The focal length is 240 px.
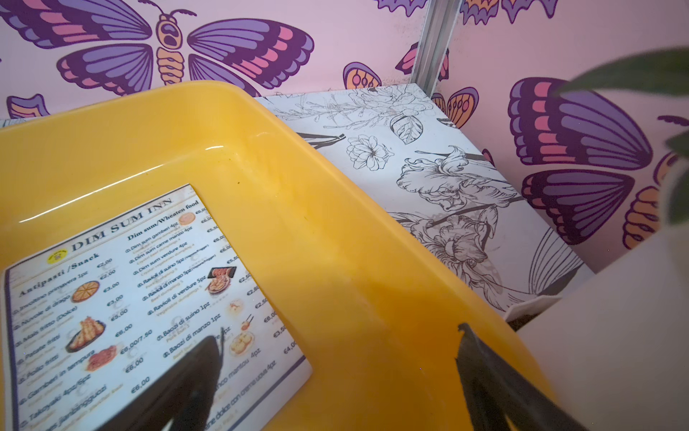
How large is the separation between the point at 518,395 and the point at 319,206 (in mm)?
152

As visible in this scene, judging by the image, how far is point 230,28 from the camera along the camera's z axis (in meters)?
0.34

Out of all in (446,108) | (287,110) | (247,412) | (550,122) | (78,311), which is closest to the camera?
(247,412)

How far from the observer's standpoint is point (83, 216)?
0.699 ft

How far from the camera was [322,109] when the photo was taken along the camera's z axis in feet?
1.17

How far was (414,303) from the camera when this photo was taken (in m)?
0.14

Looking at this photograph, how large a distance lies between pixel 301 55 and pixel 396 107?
169mm

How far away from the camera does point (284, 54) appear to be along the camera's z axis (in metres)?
0.38

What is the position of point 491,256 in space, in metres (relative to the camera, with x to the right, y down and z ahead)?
(0.135, 0.037, 0.214)

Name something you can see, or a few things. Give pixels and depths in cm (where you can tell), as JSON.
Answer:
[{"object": "white pot", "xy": [615, 336]}, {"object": "yellow tray", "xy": [335, 223], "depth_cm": 18.4}]

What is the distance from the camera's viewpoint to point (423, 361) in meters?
0.15

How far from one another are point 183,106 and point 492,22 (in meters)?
0.38

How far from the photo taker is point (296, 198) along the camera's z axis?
21.6cm

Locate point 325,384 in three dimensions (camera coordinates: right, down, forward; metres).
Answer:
(-0.008, 0.097, 0.146)

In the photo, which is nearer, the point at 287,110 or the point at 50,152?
the point at 50,152

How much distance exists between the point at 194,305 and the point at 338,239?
11.1cm

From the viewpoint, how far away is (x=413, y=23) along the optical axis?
0.39m

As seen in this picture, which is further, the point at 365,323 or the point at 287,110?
the point at 287,110
